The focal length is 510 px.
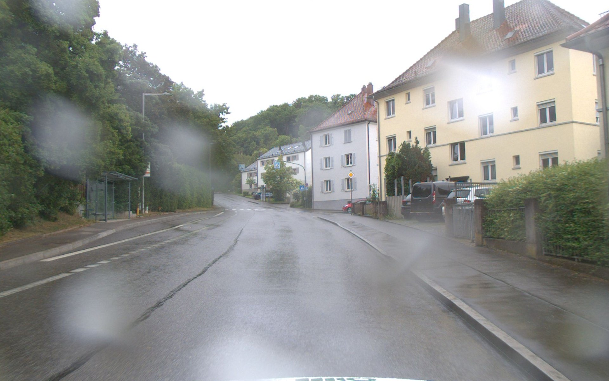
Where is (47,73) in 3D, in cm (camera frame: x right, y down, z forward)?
(-795, -328, 1554)

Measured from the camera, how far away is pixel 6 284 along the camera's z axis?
348 inches

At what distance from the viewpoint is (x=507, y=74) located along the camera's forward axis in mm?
31367

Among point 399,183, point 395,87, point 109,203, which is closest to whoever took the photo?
point 109,203

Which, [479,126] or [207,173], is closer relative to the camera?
[479,126]

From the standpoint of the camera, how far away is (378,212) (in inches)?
1215

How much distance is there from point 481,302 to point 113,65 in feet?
58.0

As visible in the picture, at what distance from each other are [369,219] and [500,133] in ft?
33.7

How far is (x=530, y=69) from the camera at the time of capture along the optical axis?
98.6 ft

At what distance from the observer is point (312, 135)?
216 feet

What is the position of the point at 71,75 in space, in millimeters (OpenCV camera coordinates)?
(-7879, -3536, 16986)

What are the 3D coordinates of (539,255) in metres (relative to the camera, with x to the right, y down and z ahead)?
(4.65, 1.31, 10.34)

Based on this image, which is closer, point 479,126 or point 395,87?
point 479,126

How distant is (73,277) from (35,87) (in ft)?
28.7

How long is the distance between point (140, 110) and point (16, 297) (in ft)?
110

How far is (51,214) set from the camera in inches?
790

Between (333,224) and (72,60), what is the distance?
1438cm

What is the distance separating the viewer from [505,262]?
1004cm

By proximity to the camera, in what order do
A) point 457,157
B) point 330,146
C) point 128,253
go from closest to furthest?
point 128,253
point 457,157
point 330,146

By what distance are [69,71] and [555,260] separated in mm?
17502

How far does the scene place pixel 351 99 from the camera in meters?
65.8

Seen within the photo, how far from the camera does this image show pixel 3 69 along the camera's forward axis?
15.2 meters

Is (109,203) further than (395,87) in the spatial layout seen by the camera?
No
